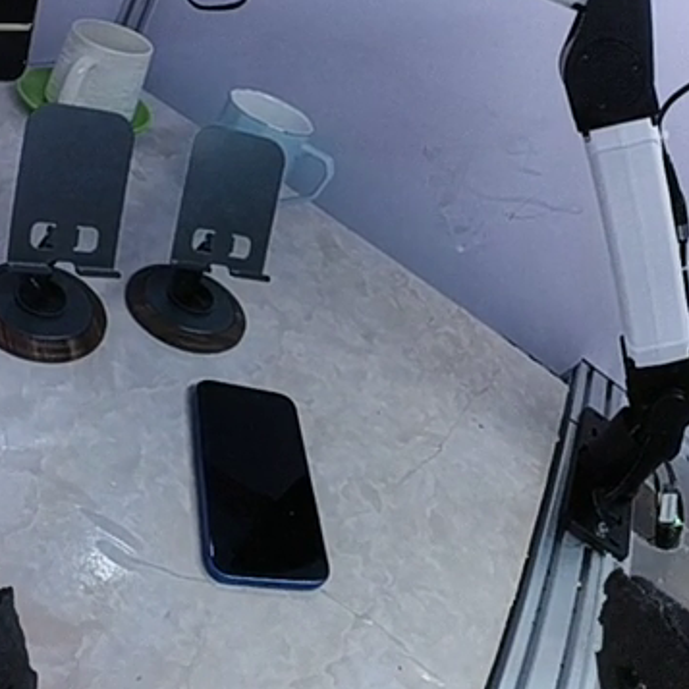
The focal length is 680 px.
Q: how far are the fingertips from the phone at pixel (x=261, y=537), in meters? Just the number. 0.28
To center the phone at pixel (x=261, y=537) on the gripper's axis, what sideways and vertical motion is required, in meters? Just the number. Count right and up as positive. (-0.02, -0.19)
